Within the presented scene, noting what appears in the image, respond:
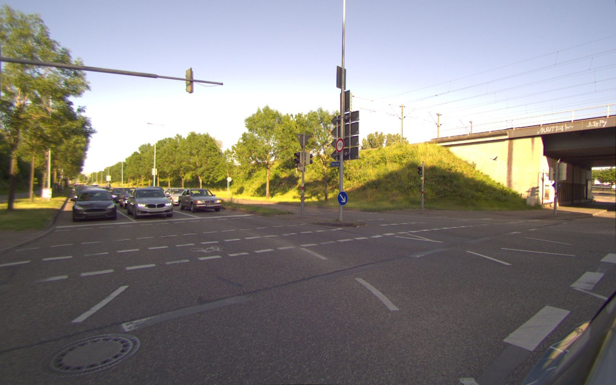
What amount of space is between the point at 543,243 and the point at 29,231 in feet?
54.6

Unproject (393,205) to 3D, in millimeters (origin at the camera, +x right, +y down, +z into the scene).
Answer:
(6988, 1266, 24887)

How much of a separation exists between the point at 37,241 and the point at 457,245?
1203 centimetres

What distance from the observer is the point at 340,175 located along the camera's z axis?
40.3 m

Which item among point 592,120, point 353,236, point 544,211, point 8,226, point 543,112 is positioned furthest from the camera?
point 543,112

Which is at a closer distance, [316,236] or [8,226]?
[316,236]

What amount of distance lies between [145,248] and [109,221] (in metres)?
8.08

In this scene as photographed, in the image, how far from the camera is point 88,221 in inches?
574

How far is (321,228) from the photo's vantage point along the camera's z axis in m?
11.7

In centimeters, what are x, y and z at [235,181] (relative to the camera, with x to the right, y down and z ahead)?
(-1462, -153, 6827)

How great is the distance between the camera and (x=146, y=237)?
9.78 metres

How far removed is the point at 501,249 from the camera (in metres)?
7.92

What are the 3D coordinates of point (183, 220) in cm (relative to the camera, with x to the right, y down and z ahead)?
(-555, 141, 1470)

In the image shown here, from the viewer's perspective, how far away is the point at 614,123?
77.2 ft

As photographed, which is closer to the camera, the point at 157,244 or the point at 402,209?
the point at 157,244

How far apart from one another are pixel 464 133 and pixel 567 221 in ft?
58.2

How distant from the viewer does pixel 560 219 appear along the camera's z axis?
18192 mm

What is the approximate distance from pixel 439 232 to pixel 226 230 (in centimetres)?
738

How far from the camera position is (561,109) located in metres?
26.2

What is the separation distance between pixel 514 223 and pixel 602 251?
754cm

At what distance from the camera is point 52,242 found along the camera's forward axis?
30.2 feet

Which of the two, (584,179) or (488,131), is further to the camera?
(584,179)

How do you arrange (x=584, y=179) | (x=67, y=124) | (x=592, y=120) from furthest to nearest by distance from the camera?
(x=584, y=179), (x=592, y=120), (x=67, y=124)
